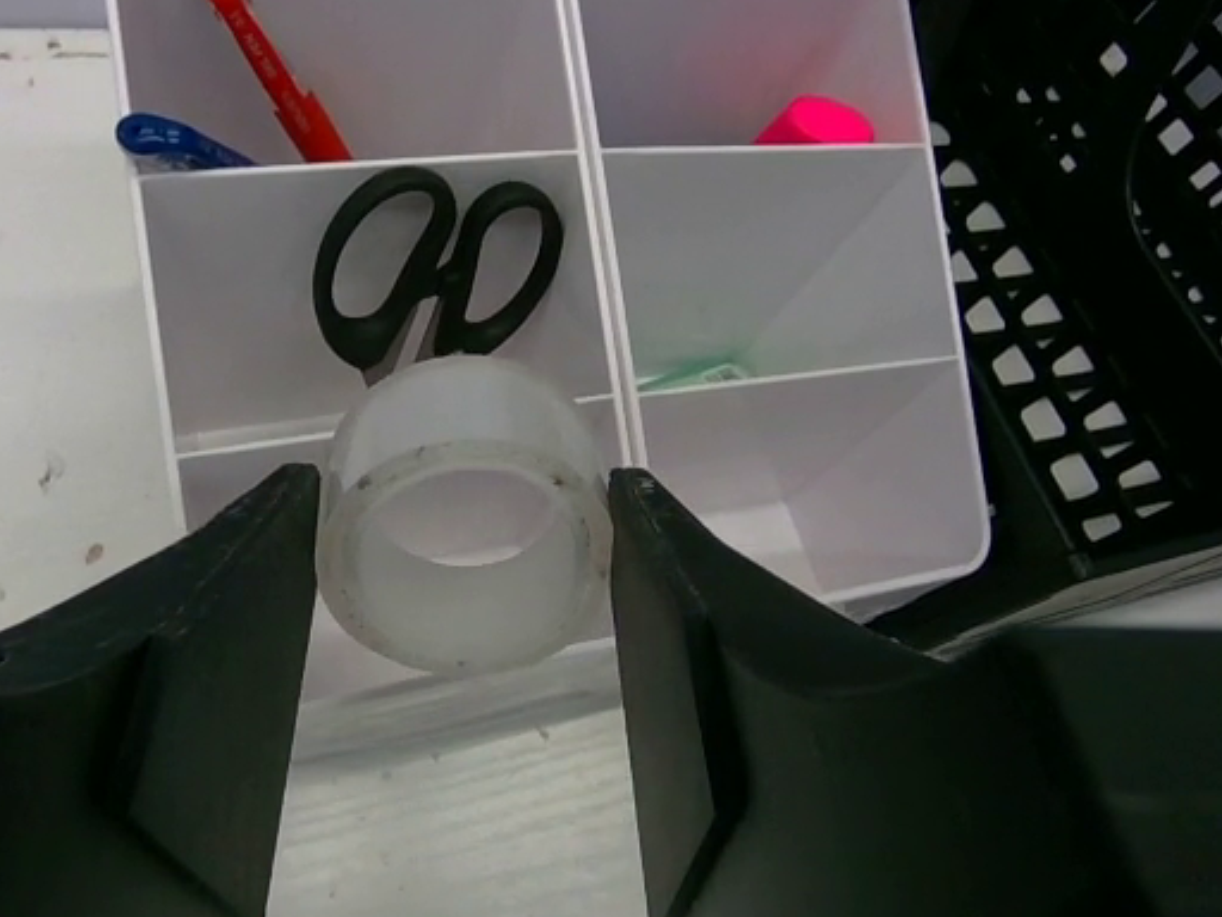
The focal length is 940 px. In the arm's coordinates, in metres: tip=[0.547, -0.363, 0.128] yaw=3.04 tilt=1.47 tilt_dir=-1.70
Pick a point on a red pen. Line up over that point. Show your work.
Red pen: pixel (304, 118)
Going straight down, the gripper lands at: (461, 489)
Error right in the image ≈ -0.035 m
Error up in the image ≈ 0.100 m
Image right, in the arm's axes = (cos(yaw), sin(yaw)) = (cos(3.04), sin(3.04)) = (-0.995, 0.101)
Image up, in the arm's axes = (-sin(yaw), cos(yaw)) = (-0.101, -0.995)
Move = error right × image right + error up × image up = -0.035 × (-0.995, 0.101) + 0.100 × (-0.101, -0.995) = (0.025, -0.103) m
Target = tip + move = (0.547, -0.363) + (0.025, -0.103) = (0.572, -0.466) m
Length of the move = √(0.025² + (-0.103)²) = 0.106 m
Already lined up (within 0.02 m)? 0.106 ≥ 0.02, so no
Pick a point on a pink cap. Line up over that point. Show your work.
Pink cap: pixel (817, 118)
Going straight down, the gripper lands at: (461, 489)
Error right in the image ≈ 0.092 m
Error up in the image ≈ 0.121 m
Image right, in the arm's axes = (cos(yaw), sin(yaw)) = (cos(3.04), sin(3.04)) = (-0.995, 0.101)
Image up, in the arm's axes = (-sin(yaw), cos(yaw)) = (-0.101, -0.995)
Move = error right × image right + error up × image up = 0.092 × (-0.995, 0.101) + 0.121 × (-0.101, -0.995) = (-0.104, -0.111) m
Target = tip + move = (0.547, -0.363) + (-0.104, -0.111) = (0.443, -0.474) m
Length of the move = √((-0.104)² + (-0.111)²) = 0.152 m
Already lined up (within 0.02 m)? 0.152 ≥ 0.02, so no
